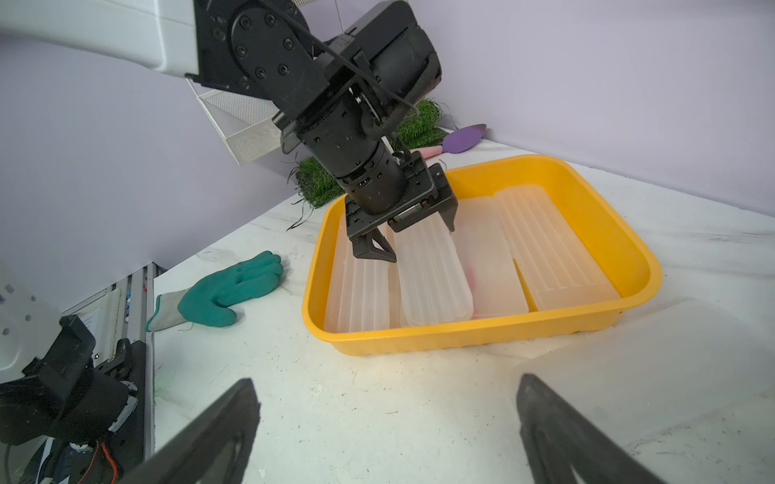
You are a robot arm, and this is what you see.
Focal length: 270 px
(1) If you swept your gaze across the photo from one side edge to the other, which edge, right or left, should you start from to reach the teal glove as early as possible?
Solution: Left
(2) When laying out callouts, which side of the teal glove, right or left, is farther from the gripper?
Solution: Left
